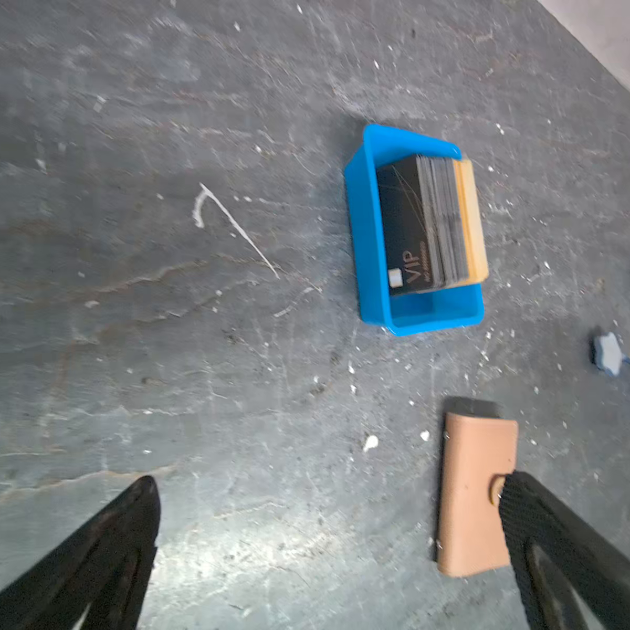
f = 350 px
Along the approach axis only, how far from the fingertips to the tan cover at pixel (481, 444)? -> 0.138 metres.
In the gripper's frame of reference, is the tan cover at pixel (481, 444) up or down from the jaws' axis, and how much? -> 0.135 metres down.
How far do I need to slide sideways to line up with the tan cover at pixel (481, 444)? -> 0.119 metres to the right.
